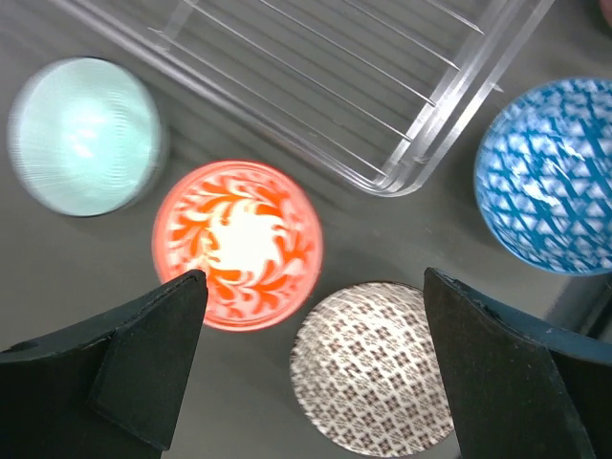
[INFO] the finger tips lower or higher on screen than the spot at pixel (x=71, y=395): higher
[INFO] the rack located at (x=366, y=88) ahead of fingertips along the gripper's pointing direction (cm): 19.1
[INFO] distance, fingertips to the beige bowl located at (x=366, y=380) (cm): 11.6
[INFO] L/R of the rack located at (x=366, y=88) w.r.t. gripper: right
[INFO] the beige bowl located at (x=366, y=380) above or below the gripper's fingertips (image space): below
